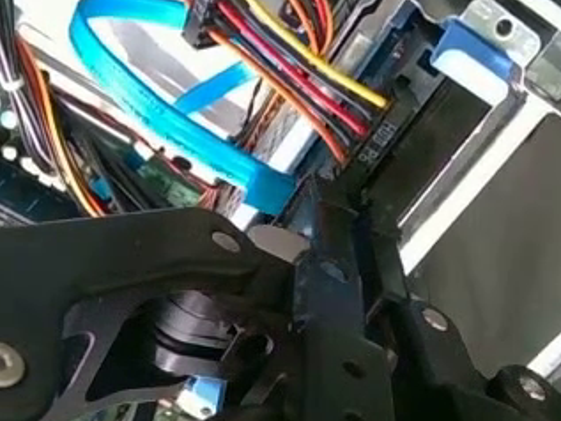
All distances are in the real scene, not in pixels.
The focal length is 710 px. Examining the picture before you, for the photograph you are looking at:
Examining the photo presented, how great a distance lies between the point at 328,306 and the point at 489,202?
0.677 feet

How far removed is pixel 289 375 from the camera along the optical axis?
9.0 centimetres

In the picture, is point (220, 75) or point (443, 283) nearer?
point (220, 75)

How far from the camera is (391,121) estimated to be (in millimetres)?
151

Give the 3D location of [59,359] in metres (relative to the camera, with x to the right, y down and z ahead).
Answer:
(-0.024, 0.016, 0.074)

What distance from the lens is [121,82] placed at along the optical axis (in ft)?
0.523

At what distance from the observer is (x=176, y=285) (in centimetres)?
10.0

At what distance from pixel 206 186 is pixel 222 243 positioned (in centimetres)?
20.1

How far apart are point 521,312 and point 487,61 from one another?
10.6 centimetres

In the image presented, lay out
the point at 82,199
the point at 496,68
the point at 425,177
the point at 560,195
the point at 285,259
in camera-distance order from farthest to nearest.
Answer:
the point at 82,199 → the point at 560,195 → the point at 425,177 → the point at 496,68 → the point at 285,259

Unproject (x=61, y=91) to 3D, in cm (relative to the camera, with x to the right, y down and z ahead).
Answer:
(-9.7, -5.2, 31.6)

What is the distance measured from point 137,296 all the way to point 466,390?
0.048m

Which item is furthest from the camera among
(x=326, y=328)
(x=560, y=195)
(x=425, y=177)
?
(x=560, y=195)

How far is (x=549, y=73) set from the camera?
5.95 inches

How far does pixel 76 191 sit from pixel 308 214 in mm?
156

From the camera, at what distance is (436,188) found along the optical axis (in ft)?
0.544

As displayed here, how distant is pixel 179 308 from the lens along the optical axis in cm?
10.6

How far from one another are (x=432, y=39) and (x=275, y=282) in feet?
0.224

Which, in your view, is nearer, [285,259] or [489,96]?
[285,259]

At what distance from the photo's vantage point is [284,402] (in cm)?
8.6

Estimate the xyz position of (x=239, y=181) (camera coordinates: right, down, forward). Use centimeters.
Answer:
(-0.9, -0.7, 16.3)

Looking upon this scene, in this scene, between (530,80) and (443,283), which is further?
(443,283)

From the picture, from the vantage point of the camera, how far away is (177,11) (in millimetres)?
191
